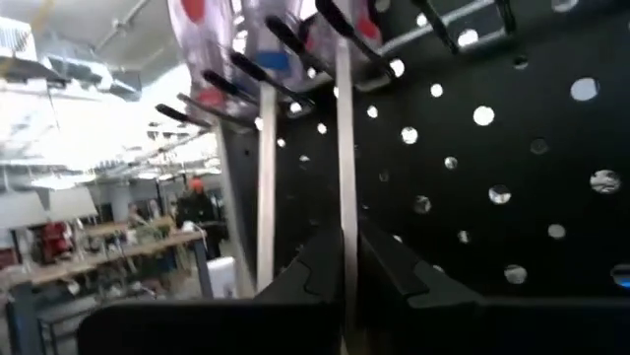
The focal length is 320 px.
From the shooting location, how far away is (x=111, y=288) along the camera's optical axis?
2.42 m

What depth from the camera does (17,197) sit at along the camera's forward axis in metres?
2.04

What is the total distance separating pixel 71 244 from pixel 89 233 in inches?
5.30

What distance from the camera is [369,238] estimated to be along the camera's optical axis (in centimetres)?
8.8

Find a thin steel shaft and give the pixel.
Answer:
[344, 148]

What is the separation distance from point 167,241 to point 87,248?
22.75 inches

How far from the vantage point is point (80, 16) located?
2792 mm

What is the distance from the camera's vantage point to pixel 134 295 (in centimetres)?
243.6

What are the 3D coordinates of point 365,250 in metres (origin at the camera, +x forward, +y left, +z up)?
(0.088, -0.013, -0.020)

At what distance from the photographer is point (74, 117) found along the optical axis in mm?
3597

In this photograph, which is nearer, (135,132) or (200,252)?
(200,252)

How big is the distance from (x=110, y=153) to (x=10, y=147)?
0.88 meters

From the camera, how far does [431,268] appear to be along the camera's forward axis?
0.229 feet

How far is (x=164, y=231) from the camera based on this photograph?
288.2cm

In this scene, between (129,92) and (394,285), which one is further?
(129,92)

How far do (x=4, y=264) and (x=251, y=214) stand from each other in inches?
105.69

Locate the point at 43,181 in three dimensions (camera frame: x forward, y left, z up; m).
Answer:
(3.396, 2.969, -0.027)
